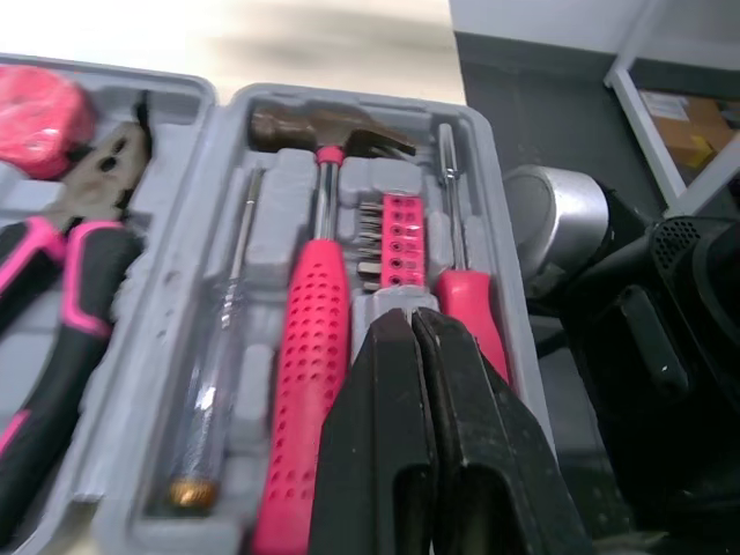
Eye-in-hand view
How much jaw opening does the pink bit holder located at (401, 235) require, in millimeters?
16 mm
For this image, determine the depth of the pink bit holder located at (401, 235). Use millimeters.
174 mm
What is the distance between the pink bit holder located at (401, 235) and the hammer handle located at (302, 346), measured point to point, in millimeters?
59 mm
